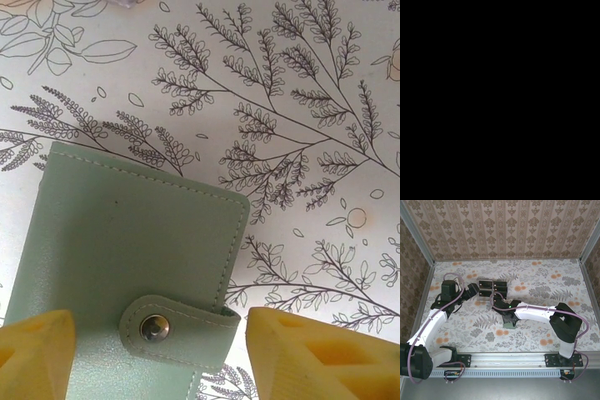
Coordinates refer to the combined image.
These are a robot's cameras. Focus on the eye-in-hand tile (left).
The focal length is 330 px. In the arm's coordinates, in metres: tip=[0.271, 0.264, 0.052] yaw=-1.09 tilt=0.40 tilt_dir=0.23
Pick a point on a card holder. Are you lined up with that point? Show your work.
Card holder: pixel (131, 242)
Going straight down, the gripper lands at: (161, 322)
Offset right in the image ≈ -0.008 m
Offset up in the image ≈ 0.023 m
Image right, in the arm's axes = (cos(yaw), sin(yaw)) = (cos(-1.09), sin(-1.09)) = (0.462, -0.887)
Image up, in the arm's axes = (-sin(yaw), cos(yaw)) = (0.887, 0.462)
Move = offset right · image right + offset up · image up = -0.008 · (0.462, -0.887) + 0.023 · (0.887, 0.462) = (0.017, 0.018) m
Goal = tip + move = (0.271, 0.264) + (0.017, 0.018) = (0.288, 0.282) m
Length of the move = √(0.017² + 0.018²) = 0.025 m
Lined up (within 0.02 m)? 0.025 ≥ 0.02, so no
